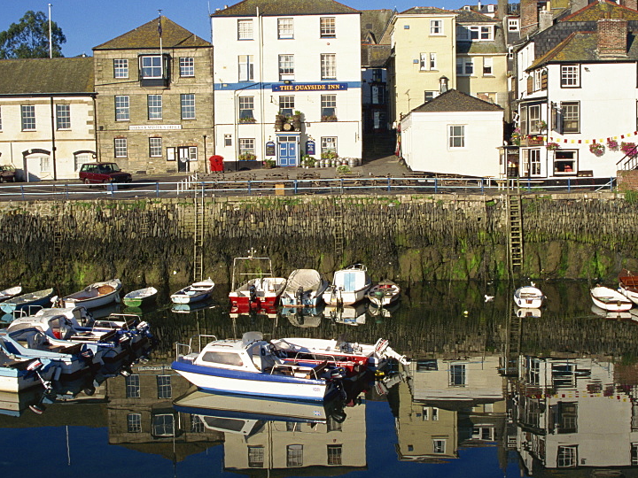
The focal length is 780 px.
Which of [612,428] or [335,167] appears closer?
[612,428]

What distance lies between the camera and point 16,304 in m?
30.1

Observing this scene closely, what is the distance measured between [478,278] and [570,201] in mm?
5641

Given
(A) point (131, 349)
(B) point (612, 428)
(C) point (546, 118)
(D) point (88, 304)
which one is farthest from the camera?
(C) point (546, 118)

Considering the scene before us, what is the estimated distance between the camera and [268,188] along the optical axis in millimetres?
39926

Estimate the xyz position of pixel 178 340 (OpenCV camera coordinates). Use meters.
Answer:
(-4.83, 3.49, 26.69)

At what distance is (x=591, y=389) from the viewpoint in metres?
21.4

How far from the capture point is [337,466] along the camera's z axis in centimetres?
1676

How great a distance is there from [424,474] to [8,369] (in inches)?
467

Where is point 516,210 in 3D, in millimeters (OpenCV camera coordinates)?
(9017, -1318, 35554)

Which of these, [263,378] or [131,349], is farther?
[131,349]

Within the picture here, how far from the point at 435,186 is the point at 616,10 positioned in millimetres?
18267

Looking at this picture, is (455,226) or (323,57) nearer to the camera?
(455,226)

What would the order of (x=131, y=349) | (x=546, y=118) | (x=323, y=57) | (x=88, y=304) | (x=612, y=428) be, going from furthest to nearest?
(x=323, y=57) → (x=546, y=118) → (x=88, y=304) → (x=131, y=349) → (x=612, y=428)

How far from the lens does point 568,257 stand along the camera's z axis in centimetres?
3488

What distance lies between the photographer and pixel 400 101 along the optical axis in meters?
55.0

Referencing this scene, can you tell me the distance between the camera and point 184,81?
50962 millimetres

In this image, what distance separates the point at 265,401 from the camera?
2050 centimetres

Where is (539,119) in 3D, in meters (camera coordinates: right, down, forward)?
(12.44, -6.73, 43.92)

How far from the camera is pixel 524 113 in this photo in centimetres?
4598

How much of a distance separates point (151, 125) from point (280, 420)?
116 feet

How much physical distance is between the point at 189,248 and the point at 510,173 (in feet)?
69.7

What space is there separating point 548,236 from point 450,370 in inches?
551
